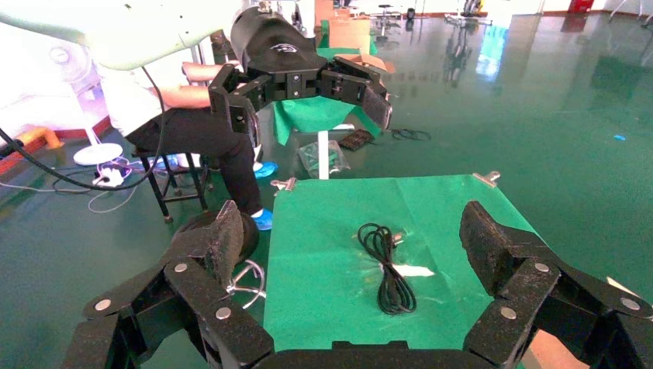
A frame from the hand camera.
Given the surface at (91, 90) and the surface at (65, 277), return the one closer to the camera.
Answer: the surface at (65, 277)
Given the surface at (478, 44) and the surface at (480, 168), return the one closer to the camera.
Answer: the surface at (480, 168)
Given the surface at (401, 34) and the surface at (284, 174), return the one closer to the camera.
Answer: the surface at (284, 174)
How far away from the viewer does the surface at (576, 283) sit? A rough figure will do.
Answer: around 9 centimeters
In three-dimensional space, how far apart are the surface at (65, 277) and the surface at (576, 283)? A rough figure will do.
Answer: around 198 centimeters
